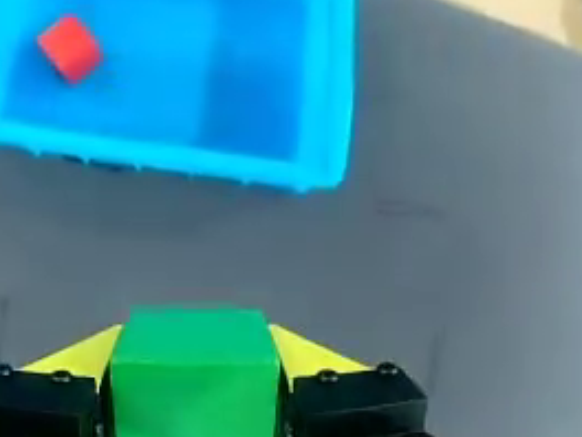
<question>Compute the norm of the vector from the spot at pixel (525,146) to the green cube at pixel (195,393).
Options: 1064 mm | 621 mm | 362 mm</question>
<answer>362 mm</answer>
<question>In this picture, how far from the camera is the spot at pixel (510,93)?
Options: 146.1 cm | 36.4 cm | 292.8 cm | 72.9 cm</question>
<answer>36.4 cm</answer>
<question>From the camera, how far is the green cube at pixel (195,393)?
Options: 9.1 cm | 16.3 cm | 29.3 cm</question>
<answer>9.1 cm</answer>
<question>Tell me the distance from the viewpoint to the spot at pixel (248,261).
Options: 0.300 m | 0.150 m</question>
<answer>0.300 m</answer>
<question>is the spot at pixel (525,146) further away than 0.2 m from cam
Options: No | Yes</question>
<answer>Yes</answer>
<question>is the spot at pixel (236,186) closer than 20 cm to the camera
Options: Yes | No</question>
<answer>No</answer>
